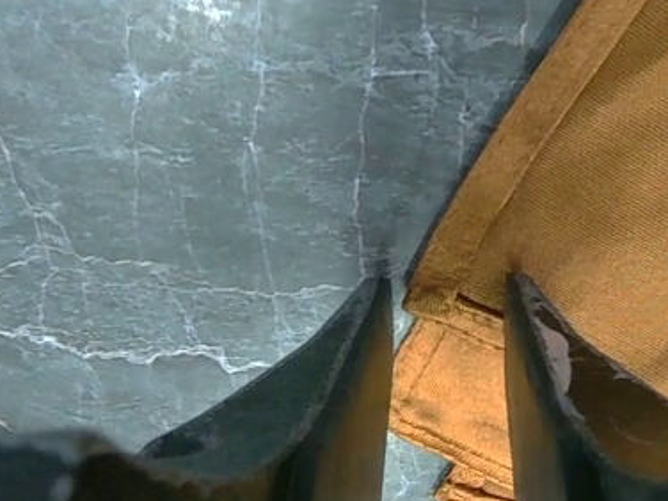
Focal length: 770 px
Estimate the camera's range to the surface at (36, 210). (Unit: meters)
0.151 meters.

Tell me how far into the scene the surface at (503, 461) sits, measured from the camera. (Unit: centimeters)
17.4 centimeters.

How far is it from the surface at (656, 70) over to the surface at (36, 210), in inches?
4.5 inches.

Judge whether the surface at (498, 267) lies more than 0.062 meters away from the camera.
Yes.

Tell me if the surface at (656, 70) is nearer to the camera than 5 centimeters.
No.

